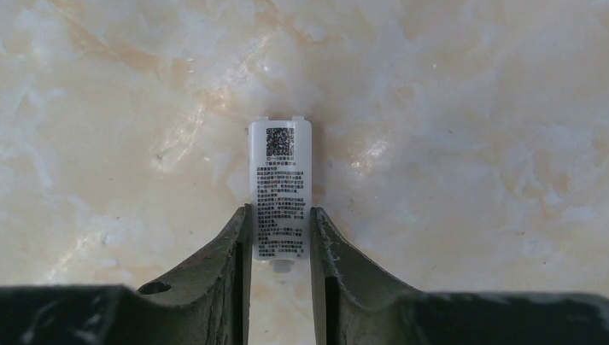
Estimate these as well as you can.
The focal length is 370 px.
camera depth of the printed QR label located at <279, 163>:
14.1 cm
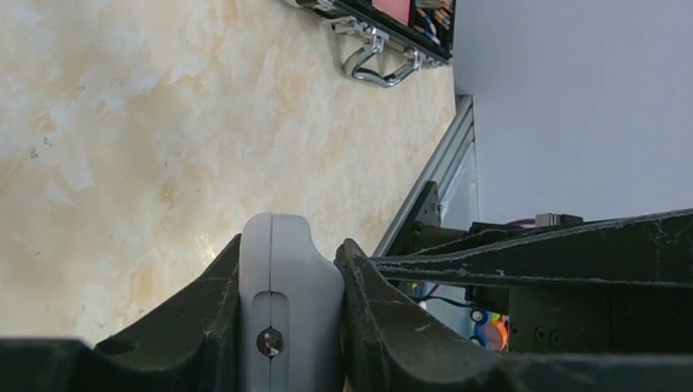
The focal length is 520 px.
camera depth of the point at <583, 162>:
78.8 cm
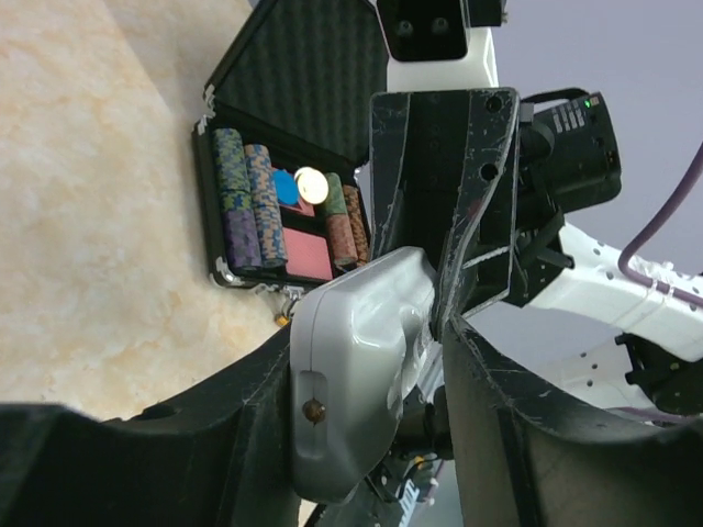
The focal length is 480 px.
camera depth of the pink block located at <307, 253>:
64.3 cm
